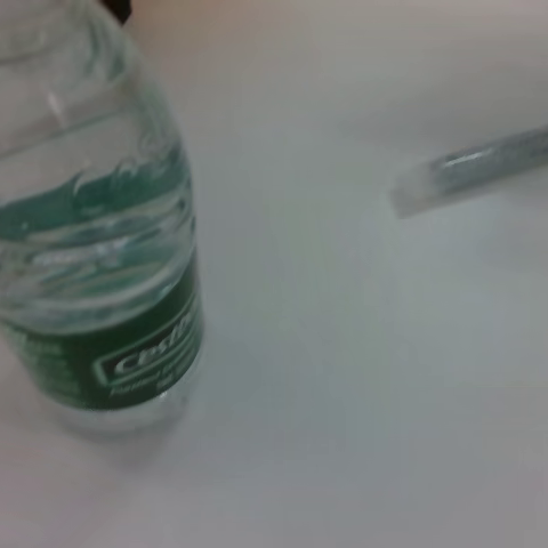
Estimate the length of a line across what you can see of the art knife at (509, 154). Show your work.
Physical span ~ 1.7 cm
Edge pixels: (504, 137), (516, 174)
Apparent span = sqrt((516 - 504)**2 + (174 - 137)**2) = 39 px
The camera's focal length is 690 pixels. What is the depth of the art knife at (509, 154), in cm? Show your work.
Depth = focal length * physical span / apparent span = 690 * 1.7 / 39 = 30.1 cm
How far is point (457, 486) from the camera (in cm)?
22.8
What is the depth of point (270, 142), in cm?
30.7
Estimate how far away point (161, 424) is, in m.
0.237
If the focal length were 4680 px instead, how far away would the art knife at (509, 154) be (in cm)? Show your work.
Depth = focal length * physical span / apparent span = 4680 * 1.7 / 39 = 204.0 cm
